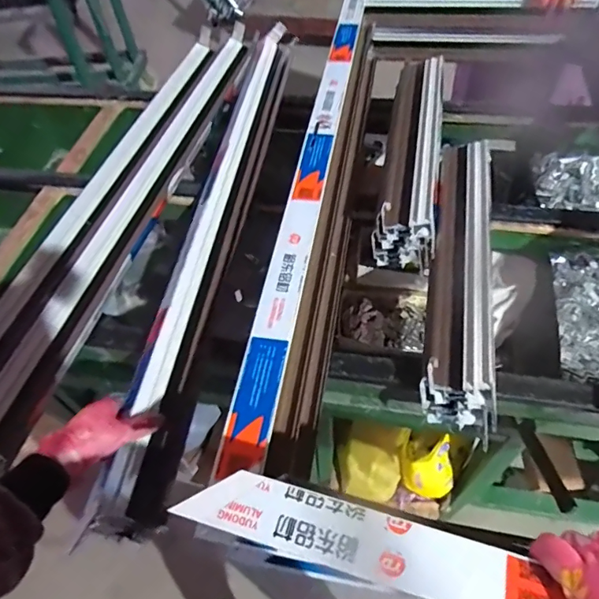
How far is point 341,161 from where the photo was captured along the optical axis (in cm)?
79.6

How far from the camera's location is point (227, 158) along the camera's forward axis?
2.799 ft

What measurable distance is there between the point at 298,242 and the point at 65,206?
47.2 cm

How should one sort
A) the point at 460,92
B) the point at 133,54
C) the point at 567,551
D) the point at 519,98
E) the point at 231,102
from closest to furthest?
the point at 567,551
the point at 231,102
the point at 519,98
the point at 460,92
the point at 133,54

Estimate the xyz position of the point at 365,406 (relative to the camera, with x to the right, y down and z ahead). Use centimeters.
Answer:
(11.0, 17.9, 78.2)

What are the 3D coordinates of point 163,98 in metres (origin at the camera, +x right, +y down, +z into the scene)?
(-0.280, -0.412, 0.960)

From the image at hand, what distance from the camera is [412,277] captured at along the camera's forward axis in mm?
841

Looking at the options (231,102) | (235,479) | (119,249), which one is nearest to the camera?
(235,479)

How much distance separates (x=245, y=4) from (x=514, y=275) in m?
2.236

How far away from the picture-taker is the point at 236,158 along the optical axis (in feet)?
2.832

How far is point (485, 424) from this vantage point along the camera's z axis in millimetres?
577

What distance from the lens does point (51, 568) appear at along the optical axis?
115.4 cm

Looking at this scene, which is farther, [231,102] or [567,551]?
[231,102]

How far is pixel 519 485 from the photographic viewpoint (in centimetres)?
123.6

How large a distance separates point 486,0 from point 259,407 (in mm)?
1046

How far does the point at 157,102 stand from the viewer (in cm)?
95.2

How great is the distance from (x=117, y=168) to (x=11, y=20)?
186.3 centimetres

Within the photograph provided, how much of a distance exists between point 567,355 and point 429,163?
430 millimetres

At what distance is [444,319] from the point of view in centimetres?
62.5

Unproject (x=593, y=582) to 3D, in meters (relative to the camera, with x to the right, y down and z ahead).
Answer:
(0.176, 0.170, 0.280)

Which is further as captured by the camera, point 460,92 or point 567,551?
point 460,92

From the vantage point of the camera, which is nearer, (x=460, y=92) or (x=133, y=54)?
(x=460, y=92)

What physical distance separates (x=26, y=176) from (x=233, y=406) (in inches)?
38.85
